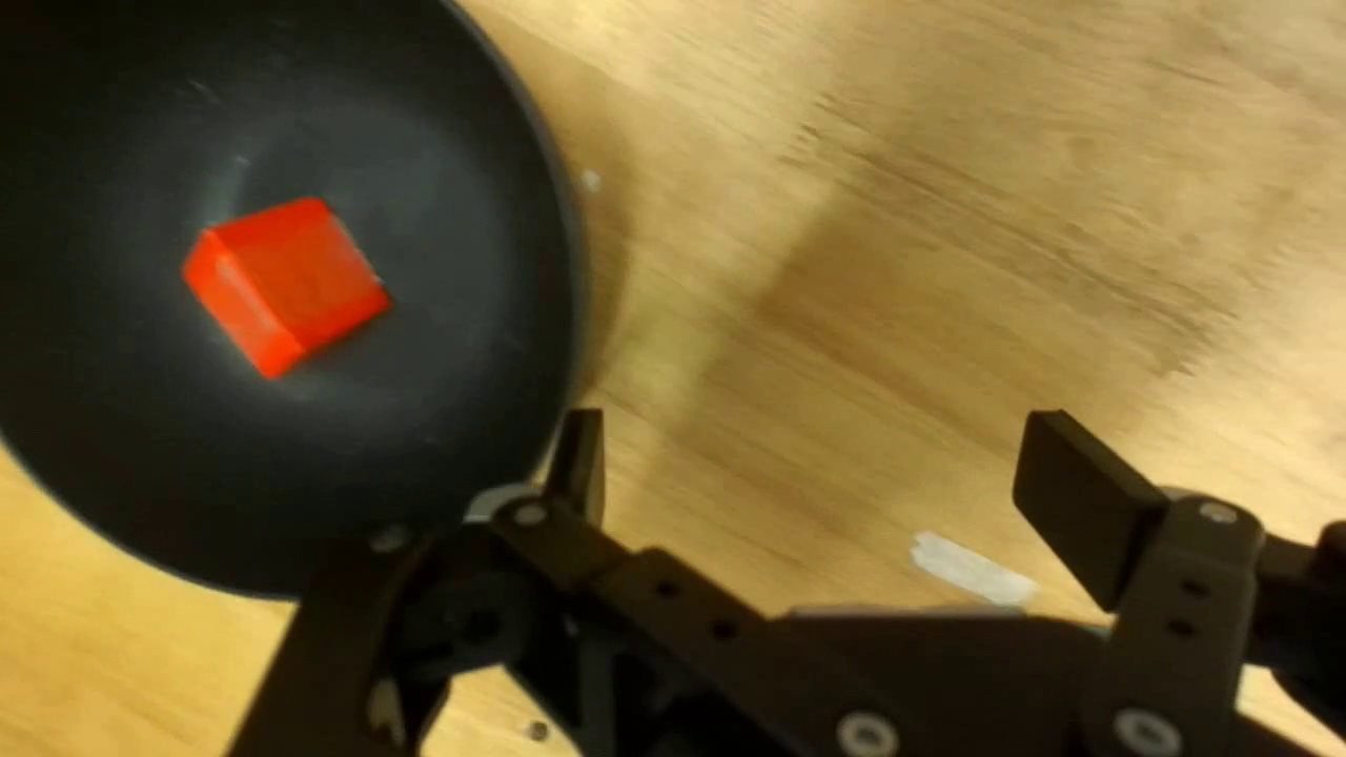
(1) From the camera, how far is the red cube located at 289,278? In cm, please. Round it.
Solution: It's roughly 22 cm from the lens.
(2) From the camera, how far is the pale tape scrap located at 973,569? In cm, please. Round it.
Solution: It's roughly 25 cm from the lens.
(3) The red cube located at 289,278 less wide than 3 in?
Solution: yes
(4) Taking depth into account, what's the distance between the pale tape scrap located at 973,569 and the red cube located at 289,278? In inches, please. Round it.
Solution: That's roughly 9 in.
